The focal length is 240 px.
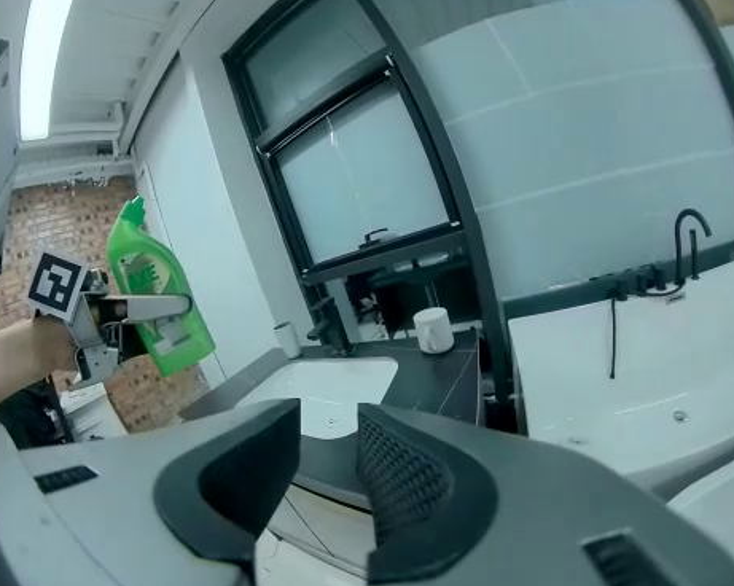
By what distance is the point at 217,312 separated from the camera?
4.569 ft

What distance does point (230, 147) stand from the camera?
41.32 inches

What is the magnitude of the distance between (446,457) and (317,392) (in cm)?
58.7

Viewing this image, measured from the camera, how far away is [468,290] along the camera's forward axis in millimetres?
1177

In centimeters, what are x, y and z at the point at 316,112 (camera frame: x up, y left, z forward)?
(89.8, 22.7, 99.5)

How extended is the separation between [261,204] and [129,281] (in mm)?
1146

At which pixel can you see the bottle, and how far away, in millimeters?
[144, 265], 217 millimeters

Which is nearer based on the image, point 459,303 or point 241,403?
point 241,403

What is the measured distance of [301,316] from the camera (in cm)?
133.8

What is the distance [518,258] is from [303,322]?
113.5 cm

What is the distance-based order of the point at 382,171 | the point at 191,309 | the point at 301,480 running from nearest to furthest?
the point at 191,309
the point at 301,480
the point at 382,171

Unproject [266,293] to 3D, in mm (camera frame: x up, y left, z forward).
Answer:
(-6, 505, 1142)

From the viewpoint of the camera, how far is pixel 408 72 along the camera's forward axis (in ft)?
2.603

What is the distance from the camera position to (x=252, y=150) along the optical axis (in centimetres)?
118.1

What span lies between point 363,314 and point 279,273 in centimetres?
59.9

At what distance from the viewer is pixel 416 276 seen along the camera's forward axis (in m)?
1.274

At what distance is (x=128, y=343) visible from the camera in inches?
8.35

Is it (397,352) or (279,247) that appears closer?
(397,352)
